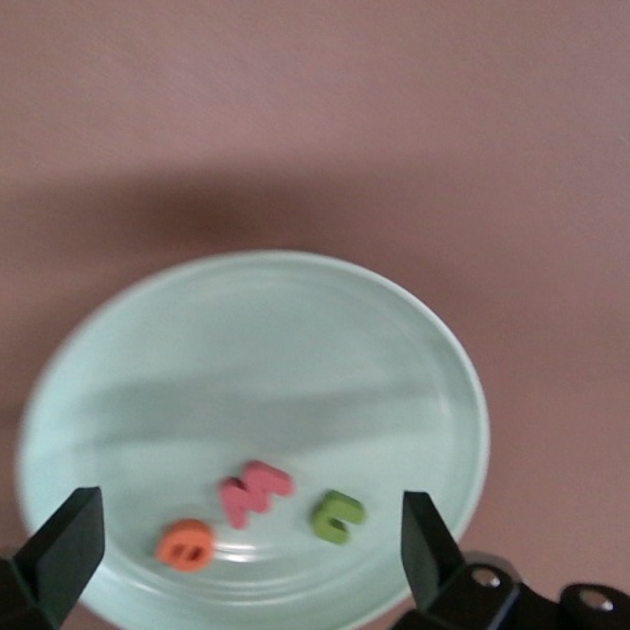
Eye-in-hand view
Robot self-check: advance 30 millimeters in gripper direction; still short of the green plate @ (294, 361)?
Yep.
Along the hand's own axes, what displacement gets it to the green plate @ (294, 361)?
1.3 centimeters to the right, then 3.3 centimeters up, then 6.6 centimeters forward.
